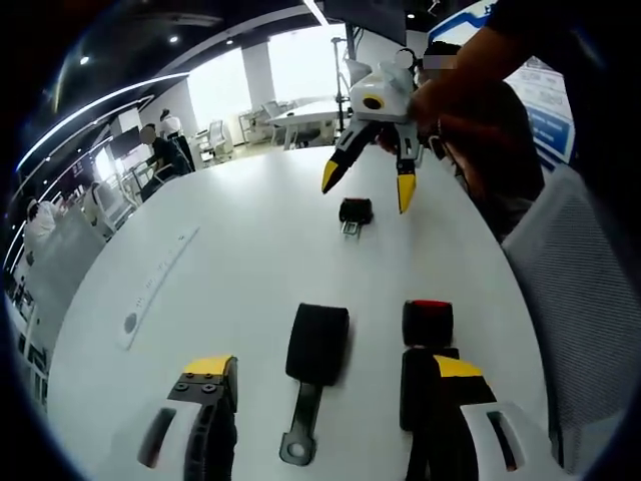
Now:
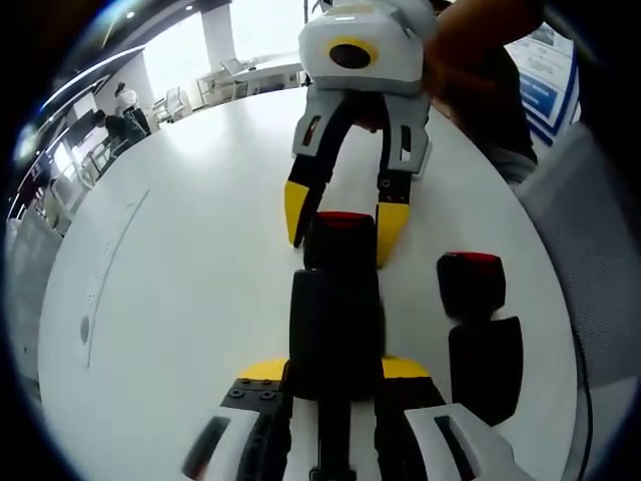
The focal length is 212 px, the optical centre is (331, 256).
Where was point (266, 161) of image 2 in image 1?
[295, 222]
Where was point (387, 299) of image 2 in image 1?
[362, 329]
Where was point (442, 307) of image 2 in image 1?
[402, 338]
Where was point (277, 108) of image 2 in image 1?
[308, 169]
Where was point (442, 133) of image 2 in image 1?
[443, 194]
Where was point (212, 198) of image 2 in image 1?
[253, 247]
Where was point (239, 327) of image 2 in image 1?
[264, 336]
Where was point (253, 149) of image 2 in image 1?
[286, 209]
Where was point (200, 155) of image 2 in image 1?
[244, 207]
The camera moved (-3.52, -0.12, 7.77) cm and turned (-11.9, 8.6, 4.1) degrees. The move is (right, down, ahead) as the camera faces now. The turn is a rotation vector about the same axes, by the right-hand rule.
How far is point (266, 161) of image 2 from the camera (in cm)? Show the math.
In image 1: (295, 222)
Lens distortion: too large to triangulate
Depth: about 23.8 cm
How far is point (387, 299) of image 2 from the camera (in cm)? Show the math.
In image 1: (362, 329)
Lens distortion: small
Without the rotation = (362, 329) rotated by (11.9, -8.6, -4.1) degrees = (333, 281)
Parallax in x = 333 - 387 = -54 px
Pixels from centre = 333 - 331 = 2 px
Depth = (focal length * move right - pixels from centre * move ahead) / parallax = (212 * (-3.52) - 2 * 7.77) / (-54) = (-746.24 - 15.54) / (-54) = -761.78 / (-54) = 14.1 cm
